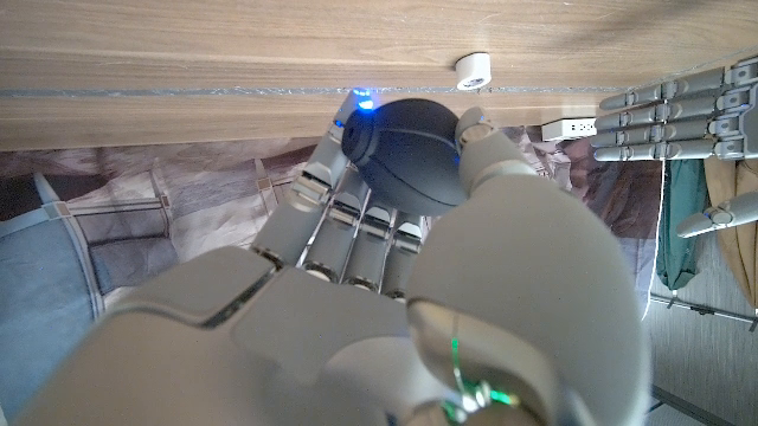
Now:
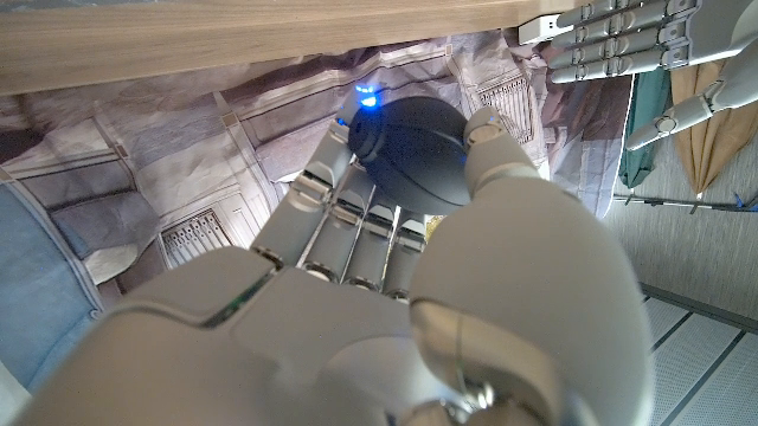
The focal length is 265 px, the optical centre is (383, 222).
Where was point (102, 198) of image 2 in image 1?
[137, 240]
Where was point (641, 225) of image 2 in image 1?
[689, 334]
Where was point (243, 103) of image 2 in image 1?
[278, 170]
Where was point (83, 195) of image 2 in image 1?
[122, 235]
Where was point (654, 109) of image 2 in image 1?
[692, 210]
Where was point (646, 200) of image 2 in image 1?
[692, 306]
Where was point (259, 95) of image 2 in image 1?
[294, 165]
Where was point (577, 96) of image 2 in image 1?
[604, 191]
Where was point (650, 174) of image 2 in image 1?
[695, 278]
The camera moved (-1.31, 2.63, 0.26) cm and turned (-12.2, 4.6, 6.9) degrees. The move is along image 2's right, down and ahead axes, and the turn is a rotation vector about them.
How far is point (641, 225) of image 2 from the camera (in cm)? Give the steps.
Match in image 1: (689, 334)
Lens distortion: small, but non-square pixels can throw off triangulation
Depth by eye: about 175.1 cm
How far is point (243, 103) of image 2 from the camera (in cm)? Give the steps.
Match in image 1: (278, 170)
Lens distortion: small, but non-square pixels can throw off triangulation
Depth by eye: about 50.9 cm
